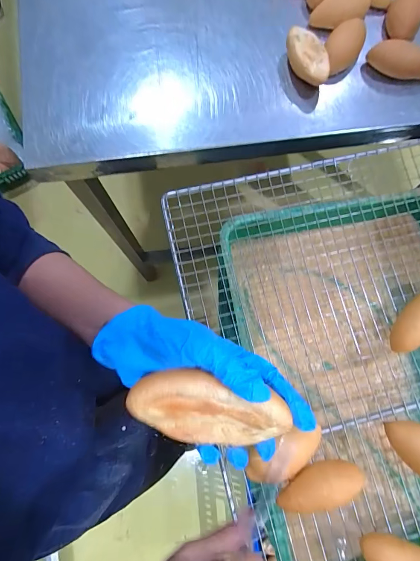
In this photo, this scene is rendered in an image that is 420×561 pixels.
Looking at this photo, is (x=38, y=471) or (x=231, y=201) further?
(x=231, y=201)

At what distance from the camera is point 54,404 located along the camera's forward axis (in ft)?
0.77

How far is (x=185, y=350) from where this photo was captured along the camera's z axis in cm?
21.2

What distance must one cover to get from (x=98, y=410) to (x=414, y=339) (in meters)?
0.45

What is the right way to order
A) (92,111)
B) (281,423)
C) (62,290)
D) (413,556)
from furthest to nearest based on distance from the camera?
1. (92,111)
2. (413,556)
3. (62,290)
4. (281,423)

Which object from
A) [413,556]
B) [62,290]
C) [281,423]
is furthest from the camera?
[413,556]

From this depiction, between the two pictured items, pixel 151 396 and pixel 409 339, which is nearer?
pixel 151 396

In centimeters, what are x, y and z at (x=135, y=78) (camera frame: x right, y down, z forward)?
(-13.4, -36.4, 61.6)

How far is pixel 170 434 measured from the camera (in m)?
0.22

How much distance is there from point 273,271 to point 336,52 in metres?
0.41

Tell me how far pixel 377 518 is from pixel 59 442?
1.703ft

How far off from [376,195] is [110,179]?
1.06m

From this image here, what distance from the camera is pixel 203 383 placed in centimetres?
20.7

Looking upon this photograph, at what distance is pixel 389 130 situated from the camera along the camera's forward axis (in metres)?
0.57

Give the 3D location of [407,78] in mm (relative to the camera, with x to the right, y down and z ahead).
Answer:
(359, -360, 581)

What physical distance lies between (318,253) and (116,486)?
0.45 m

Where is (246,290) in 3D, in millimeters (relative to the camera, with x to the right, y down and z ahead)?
(70, 22, 586)

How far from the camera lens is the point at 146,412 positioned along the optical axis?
21.6cm

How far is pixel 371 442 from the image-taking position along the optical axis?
0.50m

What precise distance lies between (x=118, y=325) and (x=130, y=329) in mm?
12

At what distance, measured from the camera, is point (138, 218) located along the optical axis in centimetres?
142.5

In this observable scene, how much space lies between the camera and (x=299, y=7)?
2.101ft

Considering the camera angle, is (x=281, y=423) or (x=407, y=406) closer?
(x=281, y=423)
